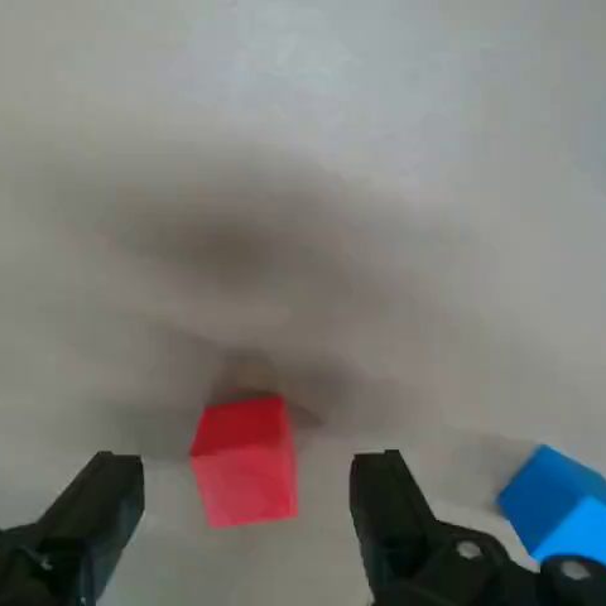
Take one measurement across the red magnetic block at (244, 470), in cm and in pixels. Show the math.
True span ≈ 5.3 cm
Edges: (238, 390), (249, 524)
Span in pixels = √((249 - 238)² + (524 - 390)²) = 134 px
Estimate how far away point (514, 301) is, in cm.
19.5
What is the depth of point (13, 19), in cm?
16.2
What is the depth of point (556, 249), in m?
0.187
